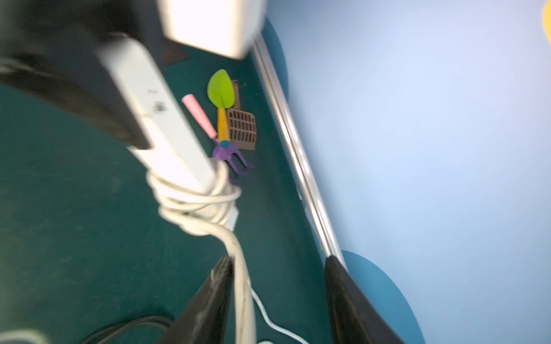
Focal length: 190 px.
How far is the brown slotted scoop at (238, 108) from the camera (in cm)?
54.6
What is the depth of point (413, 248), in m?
0.39
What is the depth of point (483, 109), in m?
0.29
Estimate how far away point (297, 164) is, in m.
0.51
